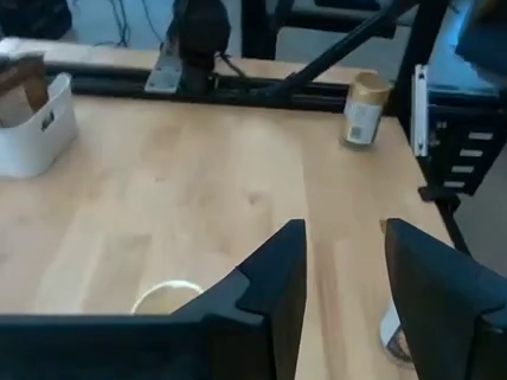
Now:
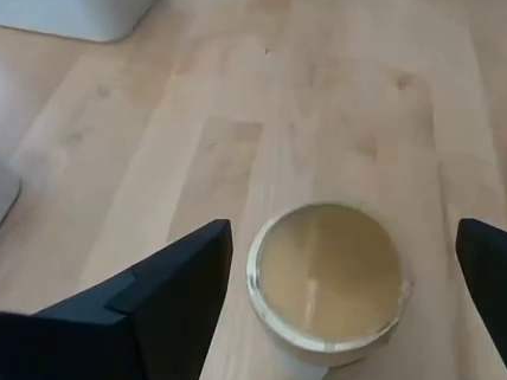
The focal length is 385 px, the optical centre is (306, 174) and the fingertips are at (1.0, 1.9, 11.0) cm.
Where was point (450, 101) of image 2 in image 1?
[284, 211]
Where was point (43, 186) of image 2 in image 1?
out of view
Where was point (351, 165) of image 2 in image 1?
[214, 261]
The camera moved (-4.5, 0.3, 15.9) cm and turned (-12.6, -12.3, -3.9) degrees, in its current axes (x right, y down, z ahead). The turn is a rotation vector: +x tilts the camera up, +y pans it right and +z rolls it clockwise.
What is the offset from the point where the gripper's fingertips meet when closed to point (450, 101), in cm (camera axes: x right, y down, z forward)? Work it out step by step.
Same point in image 1: (284, 211)
Lens distortion: small
With the camera's turn undone = (284, 211) rotated by (12.6, 12.3, 3.9) degrees = (368, 127)
Disparity in x = 368 - 450 = -82 px
Pixels from centre = 368 - 306 = 62 px
Depth = (focal length * move right - pixels from centre * move ahead) / disparity = (385 * (-4.5) - 62 * 15.9) / (-82) = (-1732.5 - 985.8) / (-82) = -2718.3 / (-82) = 33.2 cm
Right of the camera = (x - centre x) * depth / focal length = (450 - 306) * 33.2 / 385 = 12.4 cm
Down from the camera = (y - centre y) * depth / focal length = (101 - 174) * 33.2 / 385 = -6.3 cm
From the fingertips = (right, down, depth) - fingertips = (12.4, -6.3, 33.2) - (1.0, 1.9, 11.0) = (11.4, -8.2, 22.2) cm
Is that point where the fingertips would close? no
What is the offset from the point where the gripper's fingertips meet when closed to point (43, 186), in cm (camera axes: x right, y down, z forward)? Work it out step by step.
Same point in image 1: out of view, so can't triangulate
Estimated depth: about 27.9 cm
Right of the camera: about -19.3 cm
Down from the camera: about 0.9 cm
From the fingertips = (right, down, depth) - fingertips = (-19.3, 0.9, 27.9) - (1.0, 1.9, 11.0) = (-20.3, -1.0, 16.9) cm
Is that point where the fingertips would close? no
